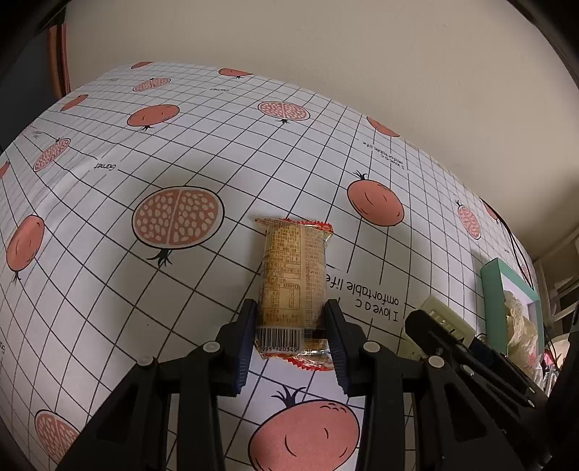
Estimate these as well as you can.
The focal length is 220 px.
What's farther from the viewpoint: the point at 340,259 or the cracker packet at 293,286? The point at 340,259
What's farther from the viewpoint: the point at 283,82 or the counter at 108,253? The point at 283,82
What's farther from the viewpoint: the point at 248,290 or the point at 276,169? The point at 276,169
What's farther from the viewpoint: the point at 321,257 or the point at 428,85? The point at 428,85
camera to the point at 153,305 distance pls
Report lengths in centimeters. 11.6 cm
What's the spatial distance between the cracker packet at 293,286 and the counter at 108,253? Report lengths in centimeters. 13.2 cm
